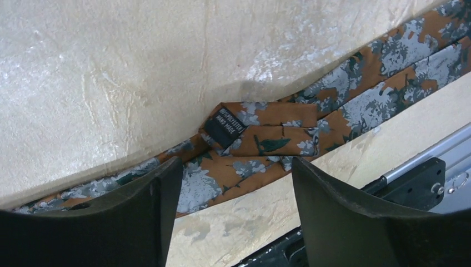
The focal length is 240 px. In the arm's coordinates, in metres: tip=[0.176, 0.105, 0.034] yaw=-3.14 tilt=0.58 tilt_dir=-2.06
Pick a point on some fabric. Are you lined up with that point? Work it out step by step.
Fabric: at (236, 157)
Spot straight below the gripper: (232, 154)
Offset right in the image ≈ 0.005 m
Offset up in the image ≈ -0.005 m
Image right, in the arm's axes = (cos(yaw), sin(yaw)) = (cos(-3.14), sin(-3.14)) = (-1.000, -0.002)
Image up, in the arm's axes = (-sin(yaw), cos(yaw)) = (0.002, -1.000)
Move = offset right * image right + offset up * image up = 0.005 * (-1.000, -0.002) + (-0.005) * (0.002, -1.000) = (-0.005, 0.005) m
Goal = tip + move = (0.176, 0.105) + (-0.005, 0.005) = (0.171, 0.110) m
Distance to move = sqrt((-0.005)^2 + 0.005^2) = 0.007 m
Lined up (within 0.02 m)? 0.007 < 0.02, so yes
